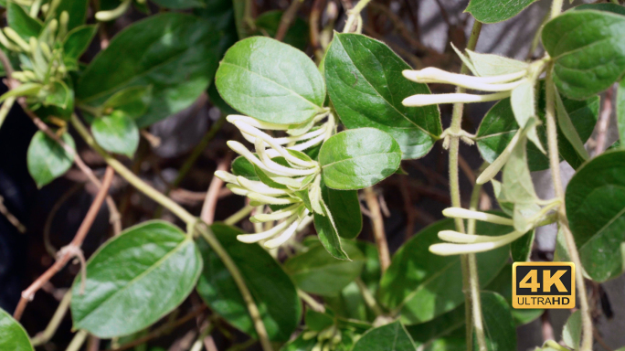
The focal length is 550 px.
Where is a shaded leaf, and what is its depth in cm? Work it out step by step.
Location: (135, 280)
Edges: (74, 326), (190, 239)
Span in pixels = sqrt((190 - 74)^2 + (326 - 239)^2) = 145 px
True span: about 4.2 cm
Distance from the camera = focal length * true span / span in pixels = 550 * 4.2 / 145 = 15.9 cm
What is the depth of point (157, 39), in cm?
18.5
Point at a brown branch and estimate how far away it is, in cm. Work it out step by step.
Location: (68, 249)
Edges: (16, 318), (113, 172)
Span in pixels = sqrt((113 - 16)^2 + (318 - 172)^2) = 175 px
True span: about 5.2 cm
Distance from the camera = focal length * true span / span in pixels = 550 * 5.2 / 175 = 16.3 cm
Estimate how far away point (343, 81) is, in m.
0.110
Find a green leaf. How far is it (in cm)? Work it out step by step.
Location: (154, 64)
Edges: (76, 90), (224, 42)
Span in pixels = sqrt((224 - 76)^2 + (90 - 42)^2) = 156 px
True span: about 5.2 cm
Distance from the camera = focal length * true span / span in pixels = 550 * 5.2 / 156 = 18.3 cm
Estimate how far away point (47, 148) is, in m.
0.174
